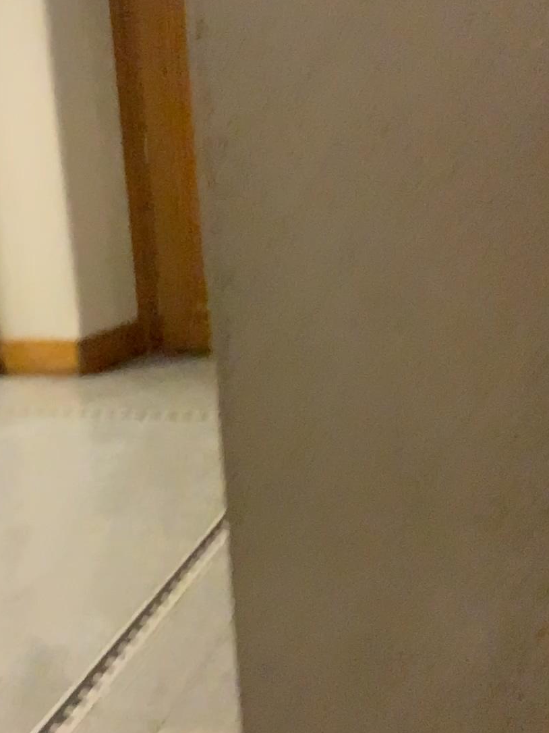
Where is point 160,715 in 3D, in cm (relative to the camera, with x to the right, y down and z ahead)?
(-28, 86, 264)

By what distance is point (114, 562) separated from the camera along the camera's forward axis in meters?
3.60

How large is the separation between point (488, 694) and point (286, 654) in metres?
0.31

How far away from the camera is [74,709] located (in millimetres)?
2678

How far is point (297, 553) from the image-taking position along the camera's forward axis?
5.32 ft

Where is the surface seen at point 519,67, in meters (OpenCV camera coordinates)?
(0.31, -0.38, 1.38)

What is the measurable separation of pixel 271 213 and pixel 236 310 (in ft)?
0.49

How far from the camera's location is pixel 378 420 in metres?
1.54

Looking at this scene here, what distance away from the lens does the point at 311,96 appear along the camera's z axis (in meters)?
1.46

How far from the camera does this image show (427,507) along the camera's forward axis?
1.55 metres

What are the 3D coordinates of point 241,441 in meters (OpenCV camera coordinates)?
(-0.05, 0.11, 1.61)

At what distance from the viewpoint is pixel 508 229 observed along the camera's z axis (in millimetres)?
1435

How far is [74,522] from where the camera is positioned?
4.00 m

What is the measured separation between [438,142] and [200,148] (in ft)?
1.08

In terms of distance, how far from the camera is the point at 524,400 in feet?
4.85
